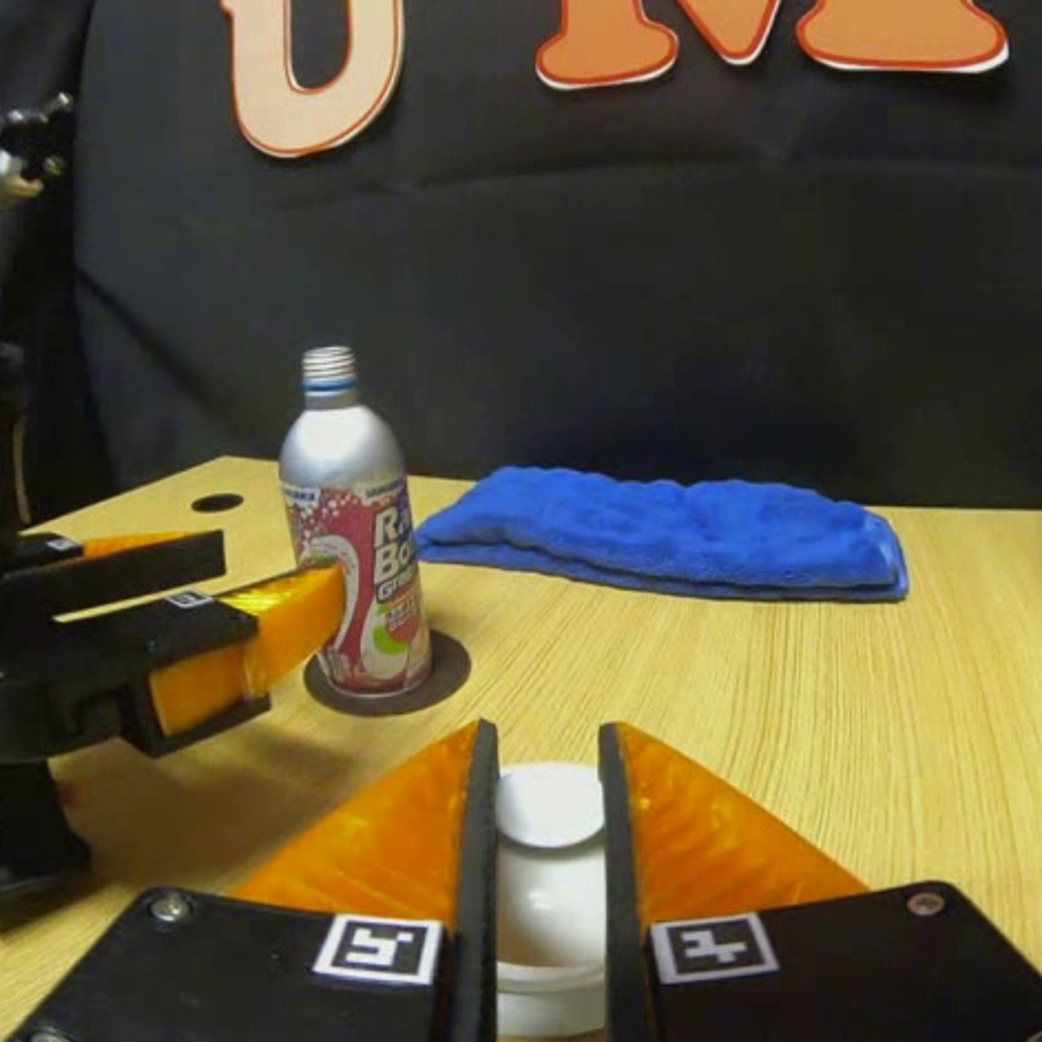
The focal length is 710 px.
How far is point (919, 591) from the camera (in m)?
0.411
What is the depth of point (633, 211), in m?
0.540
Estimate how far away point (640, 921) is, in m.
0.075
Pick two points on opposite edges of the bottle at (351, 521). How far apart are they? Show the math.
Real span ≈ 5.6 cm
Edges: (290, 531), (410, 512)
Apparent span = √((410 - 290)² + (531 - 512)²) = 121 px
